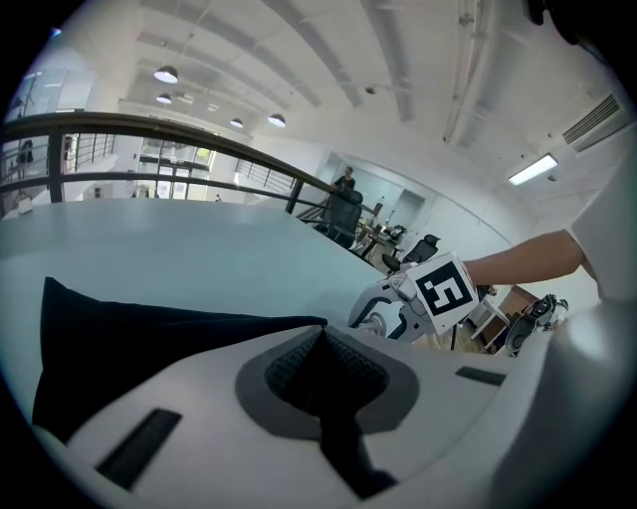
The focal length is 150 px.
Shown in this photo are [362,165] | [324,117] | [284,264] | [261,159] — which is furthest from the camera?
[362,165]

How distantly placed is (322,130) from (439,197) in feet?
13.104

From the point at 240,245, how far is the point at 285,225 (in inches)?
12.39

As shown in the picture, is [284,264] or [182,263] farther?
[284,264]

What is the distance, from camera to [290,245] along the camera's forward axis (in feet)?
1.732

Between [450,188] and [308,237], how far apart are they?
4019 millimetres

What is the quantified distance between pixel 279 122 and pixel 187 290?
4.984 meters

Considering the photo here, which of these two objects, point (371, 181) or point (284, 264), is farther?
point (371, 181)

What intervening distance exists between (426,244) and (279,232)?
8.344 feet

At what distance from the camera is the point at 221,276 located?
27.0 centimetres

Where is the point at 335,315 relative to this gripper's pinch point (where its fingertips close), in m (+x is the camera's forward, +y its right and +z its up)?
(0.208, 0.027, -0.089)

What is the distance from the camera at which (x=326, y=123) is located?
3981 millimetres

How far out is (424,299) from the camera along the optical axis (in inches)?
7.01

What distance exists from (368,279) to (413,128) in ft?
15.071

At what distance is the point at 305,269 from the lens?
1.414ft

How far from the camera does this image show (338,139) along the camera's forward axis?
3.924 m

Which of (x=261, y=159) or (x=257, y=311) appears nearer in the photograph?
(x=257, y=311)

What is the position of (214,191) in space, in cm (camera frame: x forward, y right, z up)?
(563.4, -472.1, 270.5)

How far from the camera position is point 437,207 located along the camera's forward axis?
3.025 metres

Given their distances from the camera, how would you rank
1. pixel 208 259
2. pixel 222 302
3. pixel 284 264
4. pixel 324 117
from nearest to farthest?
1. pixel 222 302
2. pixel 208 259
3. pixel 284 264
4. pixel 324 117

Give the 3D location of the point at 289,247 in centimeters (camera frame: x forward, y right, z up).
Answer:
(51.1, -10.7, 1.6)

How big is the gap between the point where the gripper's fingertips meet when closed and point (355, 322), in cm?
17.8

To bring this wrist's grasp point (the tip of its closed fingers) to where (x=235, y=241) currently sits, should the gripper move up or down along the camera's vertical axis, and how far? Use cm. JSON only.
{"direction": "up", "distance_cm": 8.4}

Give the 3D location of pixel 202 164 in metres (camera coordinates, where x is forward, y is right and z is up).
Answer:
(5.380, -5.518, 4.105)

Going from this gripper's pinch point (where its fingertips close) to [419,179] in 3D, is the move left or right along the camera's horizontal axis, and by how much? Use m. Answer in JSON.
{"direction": "right", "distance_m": 2.433}

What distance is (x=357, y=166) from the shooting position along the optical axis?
5245 mm

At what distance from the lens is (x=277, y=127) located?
496.6 cm
